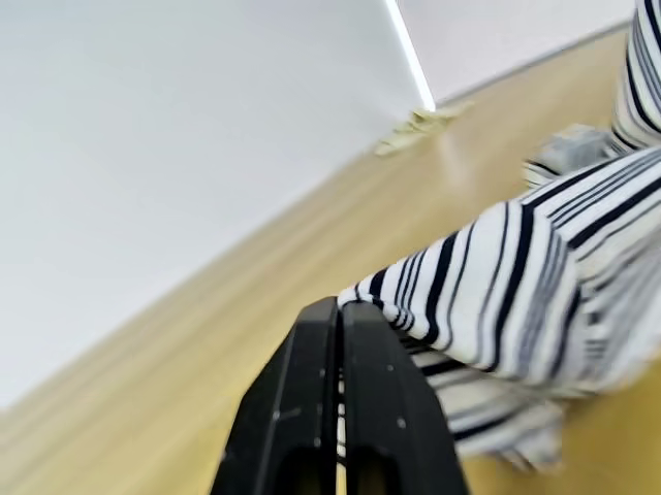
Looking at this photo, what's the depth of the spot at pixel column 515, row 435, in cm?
11.6
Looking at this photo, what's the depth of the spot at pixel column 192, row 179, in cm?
64.8
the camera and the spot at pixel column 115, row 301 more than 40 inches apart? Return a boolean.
false
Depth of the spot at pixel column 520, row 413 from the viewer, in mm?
115
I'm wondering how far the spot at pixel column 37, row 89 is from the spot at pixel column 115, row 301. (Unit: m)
0.378
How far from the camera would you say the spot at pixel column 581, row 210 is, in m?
0.133
